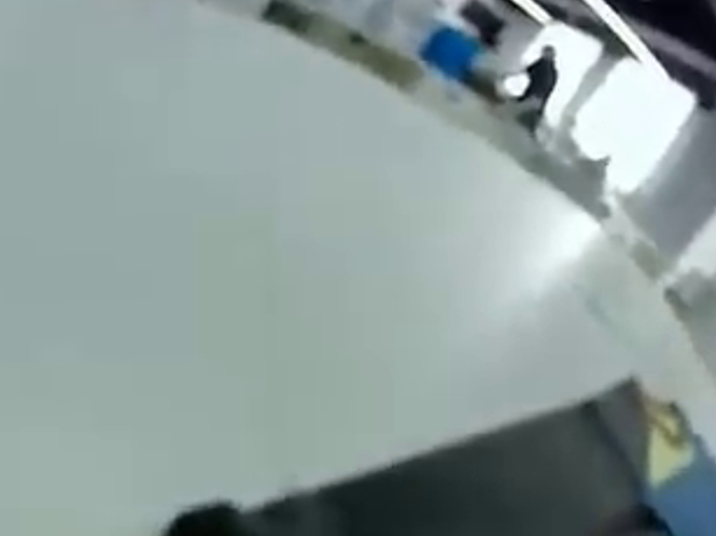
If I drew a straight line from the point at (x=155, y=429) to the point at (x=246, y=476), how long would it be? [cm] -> 3.1 cm
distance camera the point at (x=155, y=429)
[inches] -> 5.2 in
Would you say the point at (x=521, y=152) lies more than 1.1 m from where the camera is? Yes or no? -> yes
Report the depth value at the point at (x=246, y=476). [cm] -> 13.7 cm
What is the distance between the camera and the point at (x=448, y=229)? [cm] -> 42.0 cm
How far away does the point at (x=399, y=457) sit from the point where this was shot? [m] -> 0.180 m
